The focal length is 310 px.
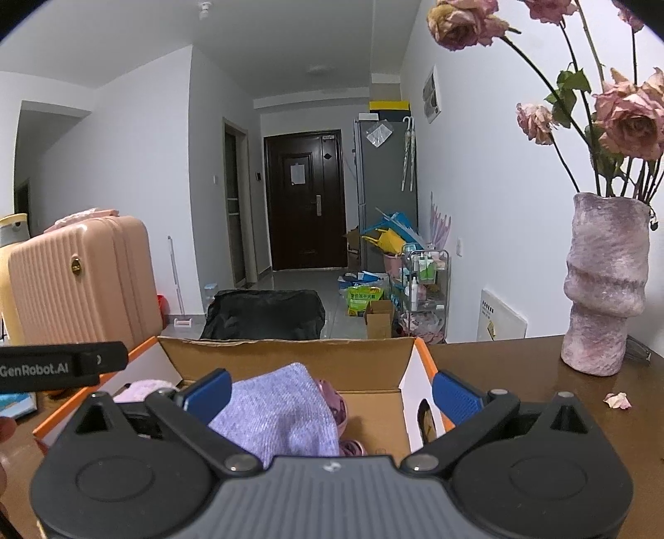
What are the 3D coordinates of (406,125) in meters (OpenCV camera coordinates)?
(0.675, -1.627, 2.486)

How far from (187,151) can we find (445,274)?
90.59 inches

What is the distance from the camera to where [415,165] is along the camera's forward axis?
102.29 inches

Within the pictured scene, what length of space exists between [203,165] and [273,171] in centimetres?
196.8

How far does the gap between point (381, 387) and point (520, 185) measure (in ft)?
3.03

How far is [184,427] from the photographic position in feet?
0.22

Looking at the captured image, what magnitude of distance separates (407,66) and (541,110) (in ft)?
9.40

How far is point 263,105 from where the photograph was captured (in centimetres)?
379.9

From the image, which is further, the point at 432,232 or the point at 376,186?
the point at 376,186

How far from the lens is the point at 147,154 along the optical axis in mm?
2252

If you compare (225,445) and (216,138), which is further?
(216,138)

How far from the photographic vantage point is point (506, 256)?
1.04 m

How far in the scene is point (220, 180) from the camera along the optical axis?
118.67 inches

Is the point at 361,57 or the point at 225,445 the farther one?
the point at 361,57

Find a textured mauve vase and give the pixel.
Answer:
(604, 285)

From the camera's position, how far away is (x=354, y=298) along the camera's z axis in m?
2.57

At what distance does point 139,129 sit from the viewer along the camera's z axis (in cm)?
217.4

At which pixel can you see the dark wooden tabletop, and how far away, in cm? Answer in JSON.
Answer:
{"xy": [518, 373], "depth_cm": 35.0}

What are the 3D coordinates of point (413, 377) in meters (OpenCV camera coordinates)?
(0.081, 0.079, 0.298)
